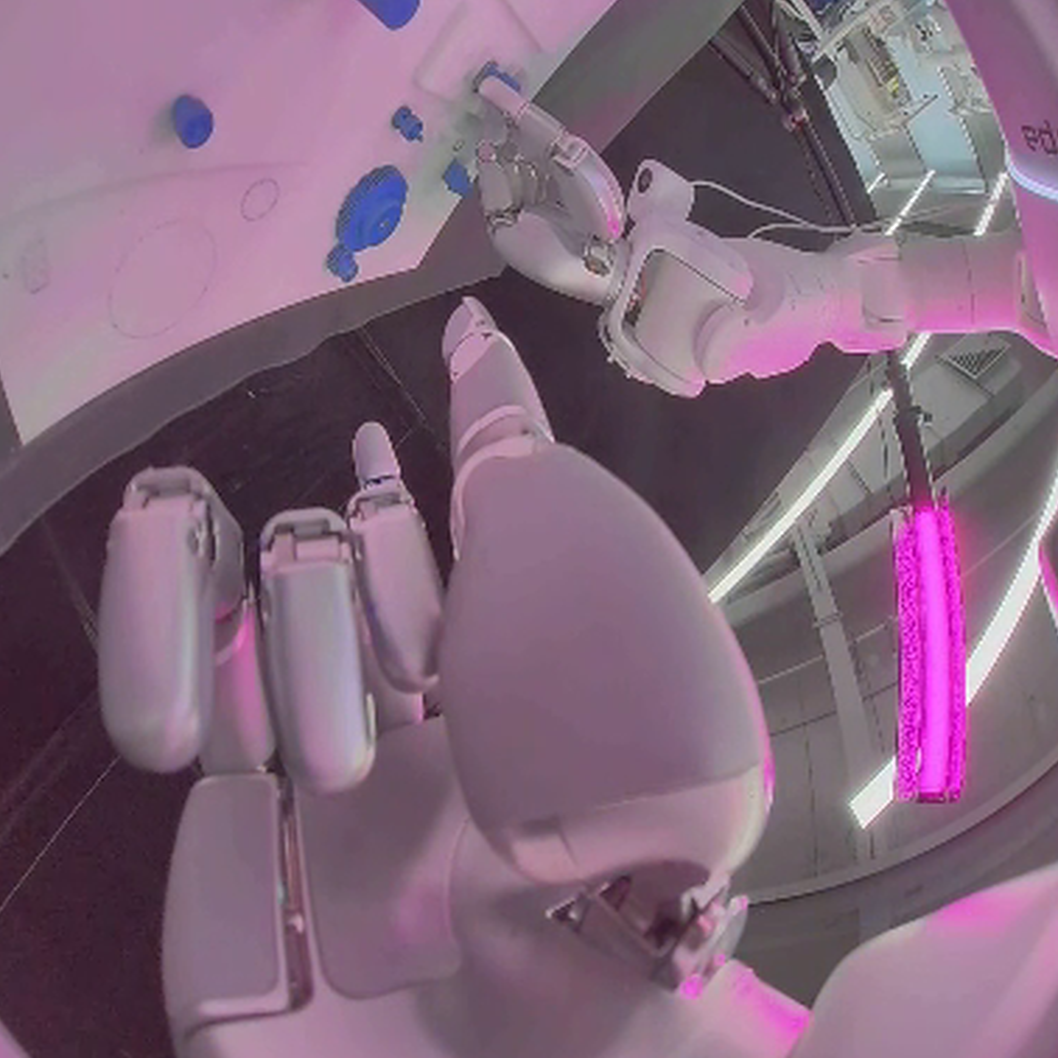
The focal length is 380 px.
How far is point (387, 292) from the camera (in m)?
0.414
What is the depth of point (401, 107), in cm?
18.9
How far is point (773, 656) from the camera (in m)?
2.087
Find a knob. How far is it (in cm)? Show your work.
Pixel: (368, 211)
Opposite edges: (343, 247), (401, 174)
Span in the image = sqrt((401 - 343)**2 + (247 - 174)**2) = 93 px
Physical span ~ 6.0 cm
Depth = focal length * physical span / span in the image = 380 * 6.0 / 93 = 24.5 cm
